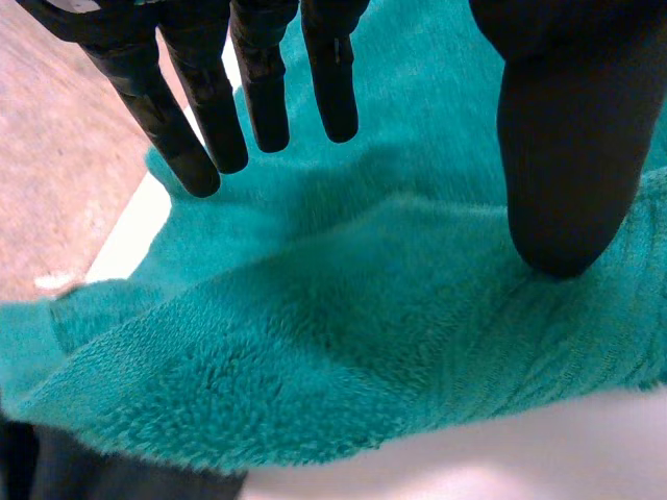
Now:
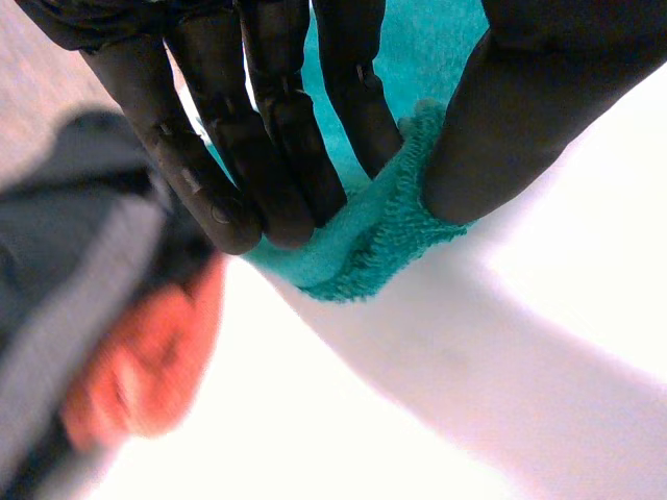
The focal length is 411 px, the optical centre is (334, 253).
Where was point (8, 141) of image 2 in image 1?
out of view
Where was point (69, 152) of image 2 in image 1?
out of view
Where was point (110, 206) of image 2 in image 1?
out of view
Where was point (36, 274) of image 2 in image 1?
out of view
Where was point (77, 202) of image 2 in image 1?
out of view
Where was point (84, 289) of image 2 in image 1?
out of view
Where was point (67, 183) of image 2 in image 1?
out of view
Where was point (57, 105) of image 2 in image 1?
out of view
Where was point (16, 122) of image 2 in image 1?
out of view
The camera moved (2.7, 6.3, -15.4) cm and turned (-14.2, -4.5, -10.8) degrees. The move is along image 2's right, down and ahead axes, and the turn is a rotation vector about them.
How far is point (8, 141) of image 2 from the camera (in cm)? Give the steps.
Same point in image 1: out of view, so can't triangulate
Depth ≈ 52.1 cm
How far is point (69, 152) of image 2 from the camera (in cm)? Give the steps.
Same point in image 1: out of view, so can't triangulate
Depth ≈ 28.8 cm
